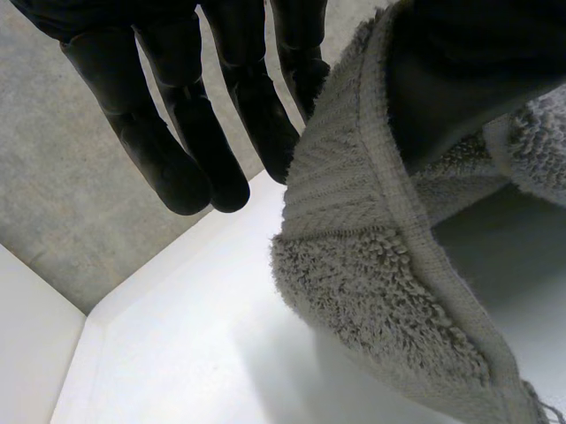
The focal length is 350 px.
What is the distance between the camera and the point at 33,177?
From the viewpoint of this photo, the point at 33,177 is 597 millimeters away.
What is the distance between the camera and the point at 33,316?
From the viewpoint of this photo, the point at 33,316 is 529 millimeters away.
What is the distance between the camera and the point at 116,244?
From the viewpoint of this photo, the point at 116,244 is 667 millimeters away.
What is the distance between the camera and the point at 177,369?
From the viewpoint of this photo, the point at 177,369 is 324 millimeters away.
